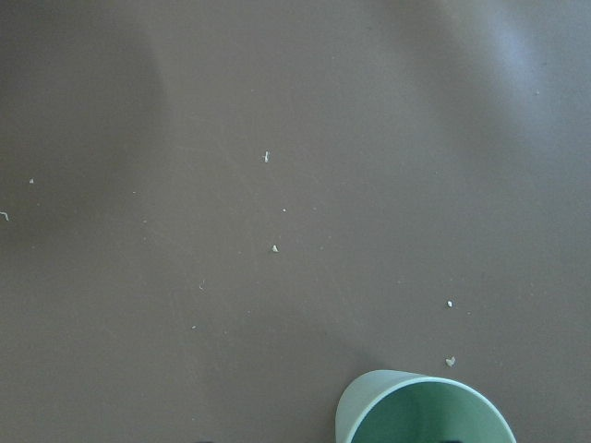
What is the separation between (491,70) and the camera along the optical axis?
295 millimetres

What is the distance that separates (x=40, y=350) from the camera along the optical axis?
0.823ft

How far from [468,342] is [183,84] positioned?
245 mm

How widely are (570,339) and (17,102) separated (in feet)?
1.251

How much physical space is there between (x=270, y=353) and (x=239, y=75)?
0.590 ft

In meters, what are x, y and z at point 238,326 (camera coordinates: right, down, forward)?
(-0.035, 0.062, 0.259)

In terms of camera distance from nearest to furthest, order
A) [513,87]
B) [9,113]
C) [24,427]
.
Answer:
[24,427]
[9,113]
[513,87]

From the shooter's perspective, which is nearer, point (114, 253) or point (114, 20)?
point (114, 253)

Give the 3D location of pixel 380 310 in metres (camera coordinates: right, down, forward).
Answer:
(0.052, 0.053, 0.265)

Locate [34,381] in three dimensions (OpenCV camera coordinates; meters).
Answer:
(-0.152, 0.092, 0.248)

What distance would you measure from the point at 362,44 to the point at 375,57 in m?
0.013

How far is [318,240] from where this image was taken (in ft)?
0.886

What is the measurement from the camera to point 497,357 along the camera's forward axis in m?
0.264

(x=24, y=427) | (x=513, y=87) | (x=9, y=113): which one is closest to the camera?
(x=24, y=427)

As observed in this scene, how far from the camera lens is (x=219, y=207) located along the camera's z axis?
270mm

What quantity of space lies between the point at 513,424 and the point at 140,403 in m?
0.222

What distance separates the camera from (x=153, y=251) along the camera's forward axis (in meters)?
0.264

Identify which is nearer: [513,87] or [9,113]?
[9,113]

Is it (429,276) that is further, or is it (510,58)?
(510,58)

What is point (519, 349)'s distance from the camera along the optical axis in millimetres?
265

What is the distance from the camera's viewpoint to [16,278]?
257 mm

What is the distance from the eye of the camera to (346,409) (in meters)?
0.227

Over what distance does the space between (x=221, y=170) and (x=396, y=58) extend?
0.465 ft
